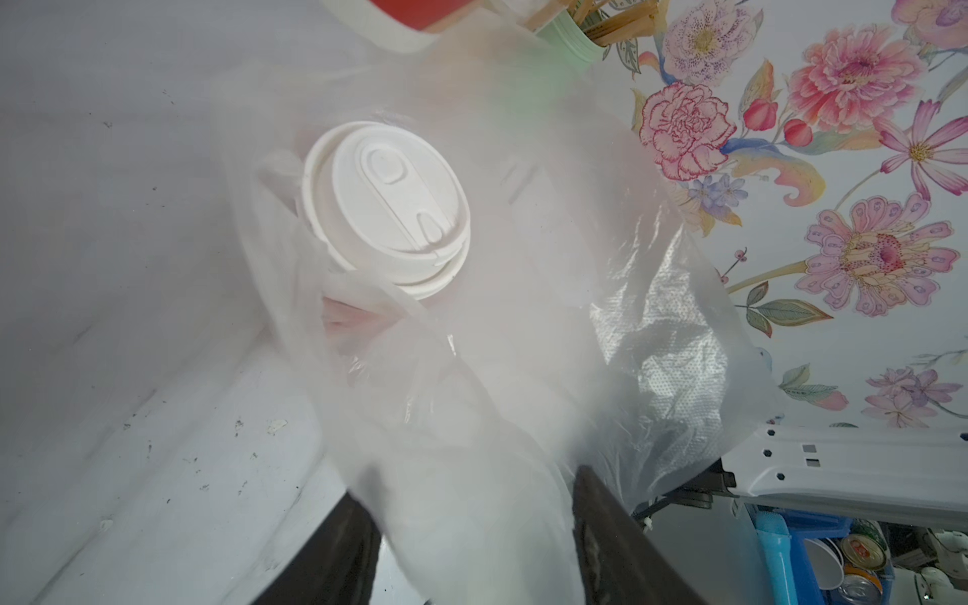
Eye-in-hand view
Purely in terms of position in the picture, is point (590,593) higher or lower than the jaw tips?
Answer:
lower
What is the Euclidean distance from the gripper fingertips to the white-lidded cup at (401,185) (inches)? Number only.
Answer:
5.1
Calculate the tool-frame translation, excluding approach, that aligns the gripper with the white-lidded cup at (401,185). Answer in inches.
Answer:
left 1.5; up 2.3
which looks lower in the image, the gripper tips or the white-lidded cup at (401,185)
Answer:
the gripper tips
